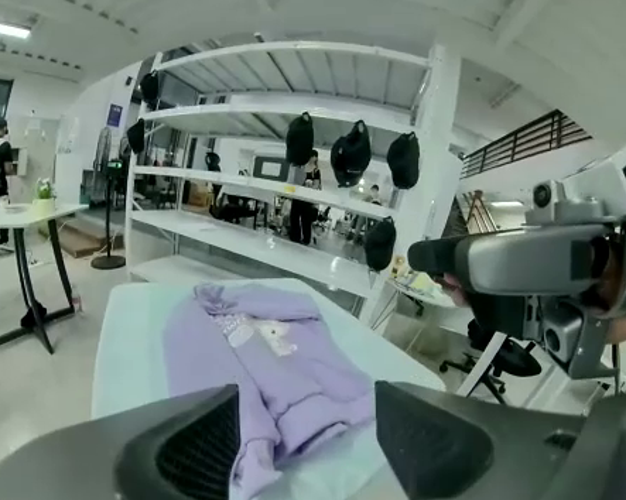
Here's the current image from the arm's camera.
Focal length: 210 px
distance from camera to pixel x=116, y=240: 7.0ft.
pixel x=158, y=375 depth value: 0.8ft.
pixel x=245, y=110 vs pixel x=467, y=198 nearer: Pixel x=245, y=110.
